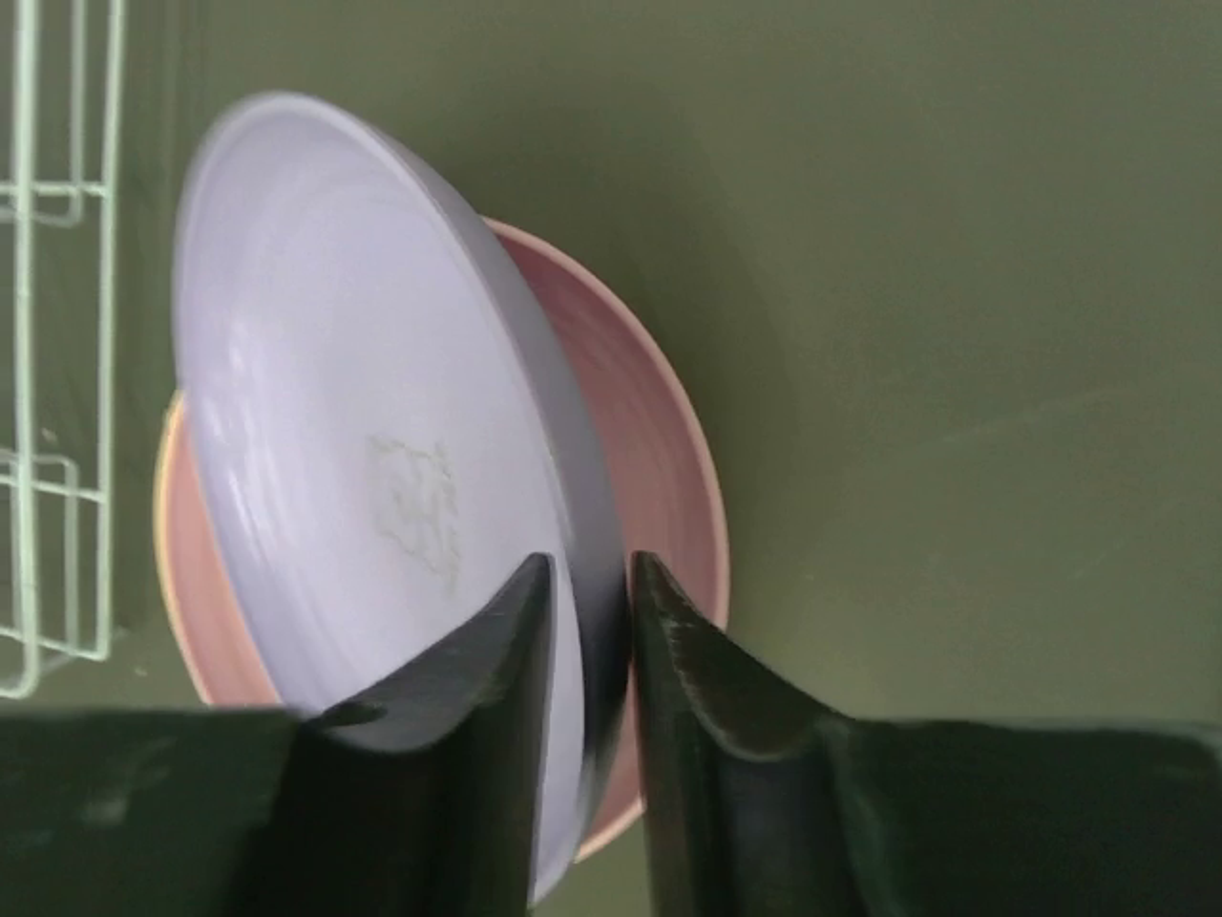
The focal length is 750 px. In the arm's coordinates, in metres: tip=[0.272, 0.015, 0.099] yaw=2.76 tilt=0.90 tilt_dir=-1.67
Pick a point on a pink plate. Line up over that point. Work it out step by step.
Pink plate: at (659, 463)
Where the gripper would land: (677, 530)
Gap right in the picture ≈ -0.006 m
Gap up in the picture ≈ 0.019 m
Picture right, in the arm's axes = (cos(yaw), sin(yaw)) = (cos(2.76), sin(2.76)) = (-0.928, 0.372)
Picture up, in the arm's axes = (-sin(yaw), cos(yaw)) = (-0.372, -0.928)
Move = gap right × picture right + gap up × picture up = -0.006 × (-0.928, 0.372) + 0.019 × (-0.372, -0.928) = (-0.001, -0.020) m
Target = tip + move = (0.272, 0.015) + (-0.001, -0.020) = (0.271, -0.005) m
Distance to move = √((-0.001)² + (-0.020)²) = 0.02002 m
Lined up before moving (within 0.02 m)? 0.02002 ≥ 0.02, so no
